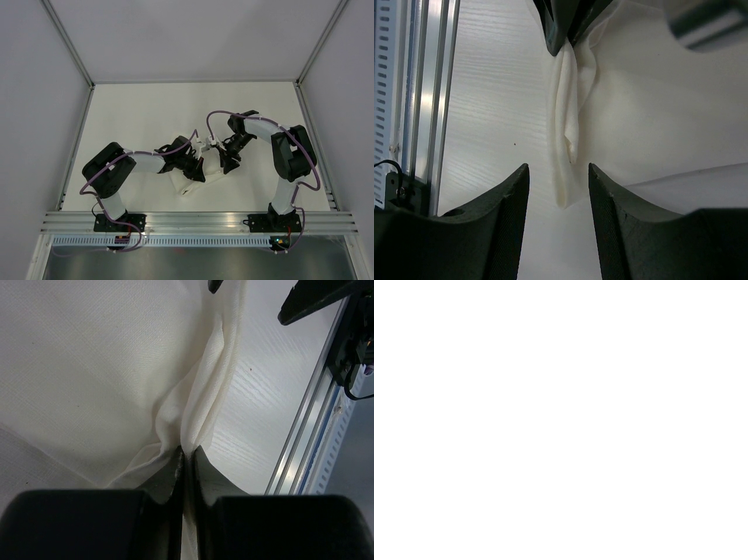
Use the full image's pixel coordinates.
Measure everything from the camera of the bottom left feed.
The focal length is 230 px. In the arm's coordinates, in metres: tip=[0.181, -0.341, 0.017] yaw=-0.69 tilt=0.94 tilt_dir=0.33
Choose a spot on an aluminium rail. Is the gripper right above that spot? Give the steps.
Aluminium rail: pixel (301, 431)
Going straight down, the gripper lands at: (179, 446)
Error right in the image ~ 0.166 m
Error up in the image ~ -0.007 m (measured in the arm's xy plane; from this camera angle, the point appears above the landing spot)
Image right, in the arm's axes = (cos(yaw), sin(yaw)) = (cos(-0.69), sin(-0.69)) = (0.771, -0.637)
Image up, in the arm's axes = (-sin(yaw), cos(yaw)) = (0.637, 0.771)
Move = error right * image right + error up * image up = 0.166 * (0.771, -0.637) + (-0.007) * (0.637, 0.771) = (0.124, -0.111) m
New position = tip + move = (0.181, -0.341) + (0.124, -0.111) = (0.305, -0.452) m
Length of the move = sqrt(0.124**2 + (-0.111)**2) = 0.166 m
Lined up (within 0.02 m)? 0.166 >= 0.02, so no
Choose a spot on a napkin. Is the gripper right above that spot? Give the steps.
Napkin: pixel (87, 368)
Going straight down, the gripper lands at: (179, 446)
Error right in the image ~ -0.056 m
Error up in the image ~ 0.049 m
Image right, in the arm's axes = (cos(yaw), sin(yaw)) = (cos(-0.69), sin(-0.69)) = (0.771, -0.637)
Image up, in the arm's axes = (-sin(yaw), cos(yaw)) = (0.637, 0.771)
Move = error right * image right + error up * image up = -0.056 * (0.771, -0.637) + 0.049 * (0.637, 0.771) = (-0.012, 0.073) m
New position = tip + move = (0.181, -0.341) + (-0.012, 0.073) = (0.169, -0.268) m
Length of the move = sqrt((-0.012)**2 + 0.073**2) = 0.074 m
Lined up (within 0.02 m)? 0.074 >= 0.02, so no
